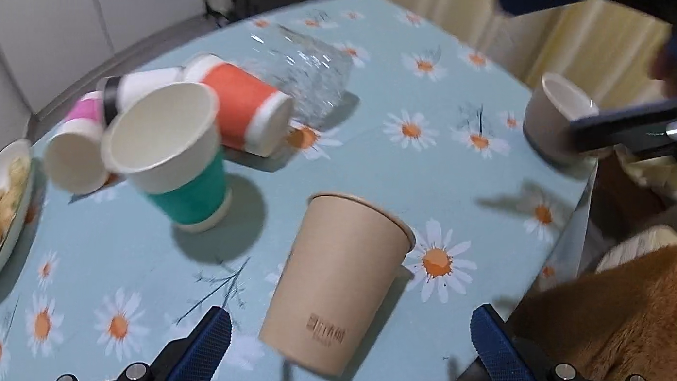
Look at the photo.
Operator: Would it be accurate to say the teal-banded cup at 173,164 is farther from the camera than the beige mug?
Robot: No.
Operator: To drag a selection box from the center of the tan paper cup at 338,285 to the center of the teal-banded cup at 173,164 in top-origin pixel coordinates, would the y displacement be positive or negative?
Robot: Negative.
Operator: From the camera's view, would pushing the black-and-white cup at 139,88 on its left side make it slide toward the beige mug?
Robot: Yes.
Operator: If the tan paper cup at 338,285 were pulled directly toward the beige mug, would it move to the left or right in the image?
Robot: Right.
Operator: Would the teal-banded cup at 173,164 need a longer hook than the beige mug to pull it in to the camera?
Robot: No.
Operator: To set a cup down as far from the black-and-white cup at 139,88 as possible, which side of the image should it go on, right or left?
Robot: Right.
